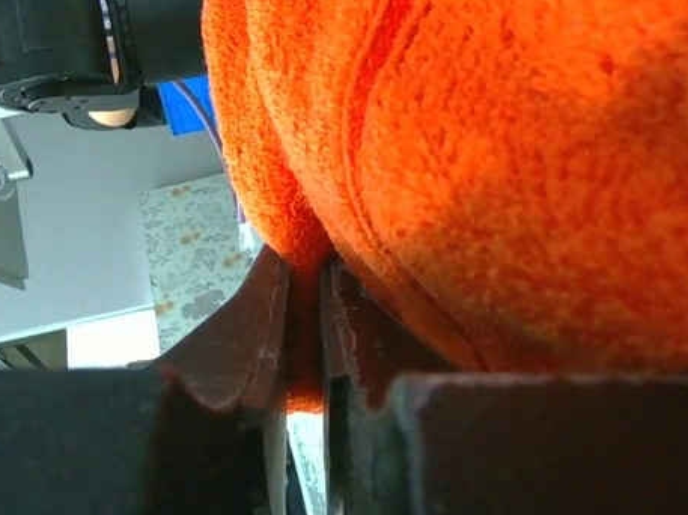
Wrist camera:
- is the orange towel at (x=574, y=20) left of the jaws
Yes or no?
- No
